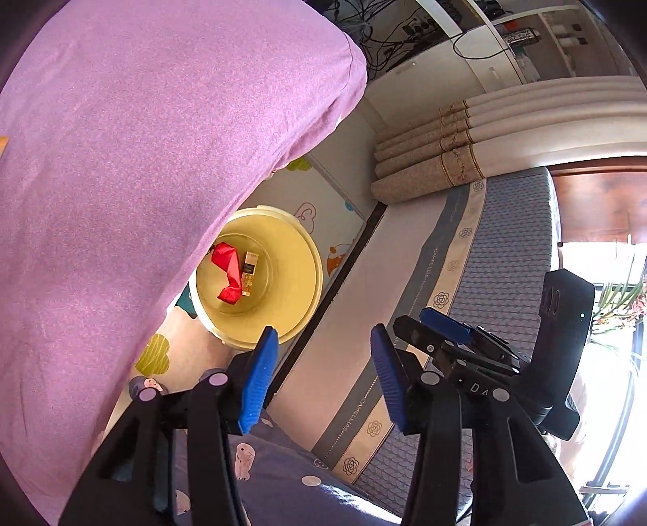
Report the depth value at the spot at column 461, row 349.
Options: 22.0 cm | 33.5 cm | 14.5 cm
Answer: 14.5 cm
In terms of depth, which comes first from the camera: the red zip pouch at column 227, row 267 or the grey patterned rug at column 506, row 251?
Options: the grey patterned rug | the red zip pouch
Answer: the grey patterned rug
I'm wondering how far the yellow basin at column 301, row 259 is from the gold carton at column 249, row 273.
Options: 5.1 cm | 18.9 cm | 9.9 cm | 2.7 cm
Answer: 18.9 cm
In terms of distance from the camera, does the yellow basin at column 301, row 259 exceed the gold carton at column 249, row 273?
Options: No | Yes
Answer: No
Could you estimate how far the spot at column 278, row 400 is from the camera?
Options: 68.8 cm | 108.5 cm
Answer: 68.8 cm
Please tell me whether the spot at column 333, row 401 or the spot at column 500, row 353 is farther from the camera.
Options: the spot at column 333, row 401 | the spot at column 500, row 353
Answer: the spot at column 333, row 401
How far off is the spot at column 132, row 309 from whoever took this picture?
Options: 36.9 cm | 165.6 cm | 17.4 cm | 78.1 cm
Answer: 17.4 cm
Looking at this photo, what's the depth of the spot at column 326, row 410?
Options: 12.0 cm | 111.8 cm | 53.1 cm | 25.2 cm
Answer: 53.1 cm
